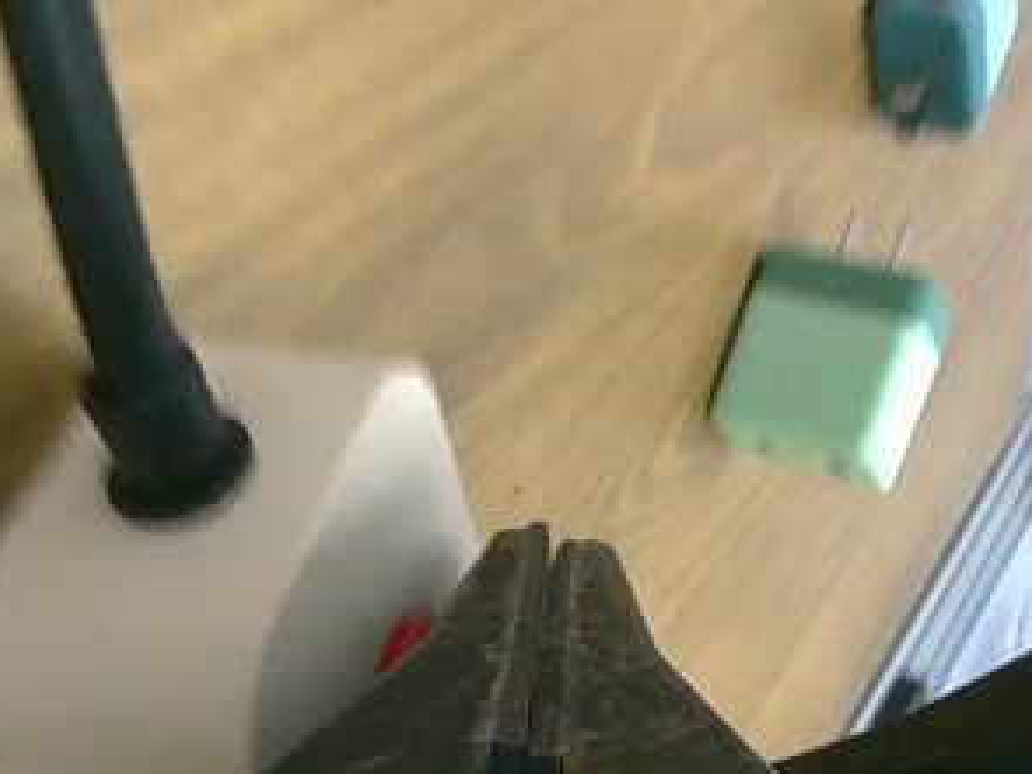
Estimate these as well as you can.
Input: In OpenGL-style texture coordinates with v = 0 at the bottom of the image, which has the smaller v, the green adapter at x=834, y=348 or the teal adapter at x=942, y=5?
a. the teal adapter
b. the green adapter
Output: b
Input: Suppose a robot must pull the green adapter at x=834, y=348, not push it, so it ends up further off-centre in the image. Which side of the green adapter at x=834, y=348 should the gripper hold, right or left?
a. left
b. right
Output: b
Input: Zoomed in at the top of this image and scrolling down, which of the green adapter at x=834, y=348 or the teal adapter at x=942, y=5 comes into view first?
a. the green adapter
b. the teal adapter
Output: b
